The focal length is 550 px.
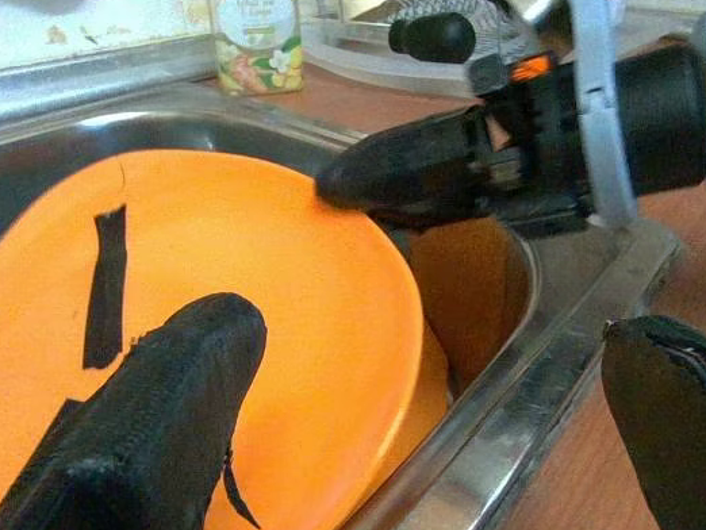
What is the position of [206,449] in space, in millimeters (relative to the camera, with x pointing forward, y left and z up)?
(76, 21, -26)

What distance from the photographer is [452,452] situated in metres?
0.171

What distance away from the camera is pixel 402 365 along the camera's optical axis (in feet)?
0.547

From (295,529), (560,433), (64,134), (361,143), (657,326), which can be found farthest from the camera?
(64,134)

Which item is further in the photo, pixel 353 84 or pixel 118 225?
pixel 353 84

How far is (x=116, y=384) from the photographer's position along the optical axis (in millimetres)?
70

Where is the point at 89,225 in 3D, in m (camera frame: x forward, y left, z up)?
(0.245, 0.116, 0.017)

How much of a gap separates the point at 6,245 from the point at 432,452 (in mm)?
196

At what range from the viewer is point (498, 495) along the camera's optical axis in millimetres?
158

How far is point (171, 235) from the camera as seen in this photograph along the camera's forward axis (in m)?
0.242

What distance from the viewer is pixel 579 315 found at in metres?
0.224

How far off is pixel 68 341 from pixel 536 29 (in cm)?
21.6

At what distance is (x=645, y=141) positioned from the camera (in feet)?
0.535

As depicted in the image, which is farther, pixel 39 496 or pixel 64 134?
pixel 64 134

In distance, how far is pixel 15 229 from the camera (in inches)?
9.38

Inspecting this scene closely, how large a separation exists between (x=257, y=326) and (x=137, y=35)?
0.513 meters

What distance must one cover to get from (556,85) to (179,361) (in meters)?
0.148

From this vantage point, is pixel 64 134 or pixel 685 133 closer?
pixel 685 133

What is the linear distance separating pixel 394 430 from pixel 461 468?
0.098 feet

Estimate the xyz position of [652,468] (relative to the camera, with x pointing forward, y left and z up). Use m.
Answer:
(0.081, -0.047, -0.032)

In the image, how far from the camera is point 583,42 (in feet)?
0.543

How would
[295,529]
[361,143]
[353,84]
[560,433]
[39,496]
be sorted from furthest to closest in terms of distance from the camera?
1. [353,84]
2. [361,143]
3. [560,433]
4. [295,529]
5. [39,496]

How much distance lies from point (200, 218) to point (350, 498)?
5.70 inches
